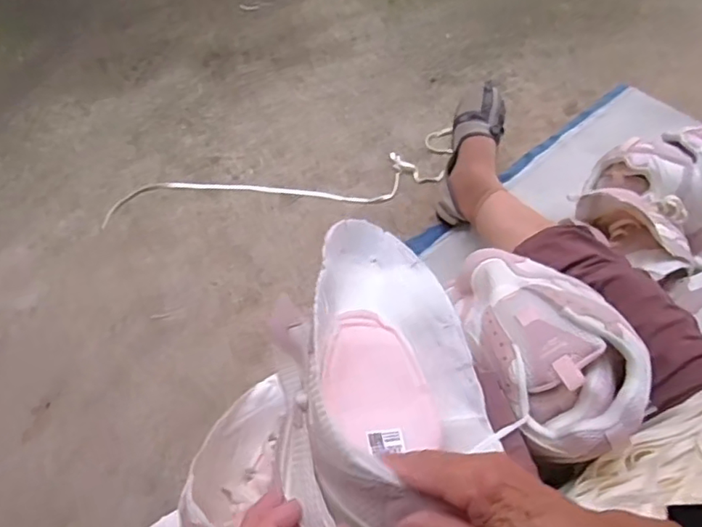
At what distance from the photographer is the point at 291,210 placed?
3.363ft

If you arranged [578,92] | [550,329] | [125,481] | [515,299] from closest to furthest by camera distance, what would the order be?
[550,329]
[515,299]
[125,481]
[578,92]

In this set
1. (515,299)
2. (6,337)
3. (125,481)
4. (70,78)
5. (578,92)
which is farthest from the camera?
(70,78)

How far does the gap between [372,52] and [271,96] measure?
237mm

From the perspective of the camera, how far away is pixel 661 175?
799 mm

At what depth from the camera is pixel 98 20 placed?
4.384 ft

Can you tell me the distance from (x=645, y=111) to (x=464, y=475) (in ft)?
3.14

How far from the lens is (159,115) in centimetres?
115.2

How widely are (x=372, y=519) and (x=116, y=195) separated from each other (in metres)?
0.90

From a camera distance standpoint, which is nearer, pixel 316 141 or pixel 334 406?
pixel 334 406

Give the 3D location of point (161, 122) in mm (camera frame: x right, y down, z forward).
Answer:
(-386, -288, 1146)

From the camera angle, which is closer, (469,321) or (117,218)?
(469,321)

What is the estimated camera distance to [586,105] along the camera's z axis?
109.5cm

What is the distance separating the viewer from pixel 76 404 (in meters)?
0.89

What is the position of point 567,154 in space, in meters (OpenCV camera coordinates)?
(0.392, -0.198, 1.022)

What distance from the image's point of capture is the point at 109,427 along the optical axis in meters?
0.86

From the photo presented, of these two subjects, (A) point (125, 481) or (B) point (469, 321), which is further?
(A) point (125, 481)

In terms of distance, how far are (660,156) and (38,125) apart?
3.840ft

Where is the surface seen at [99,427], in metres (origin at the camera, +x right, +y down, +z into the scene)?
(-0.386, 0.252, 0.868)

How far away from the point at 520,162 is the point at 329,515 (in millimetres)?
861

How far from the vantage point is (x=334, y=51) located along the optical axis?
121.5 centimetres

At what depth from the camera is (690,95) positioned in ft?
3.77

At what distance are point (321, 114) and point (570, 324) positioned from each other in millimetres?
783
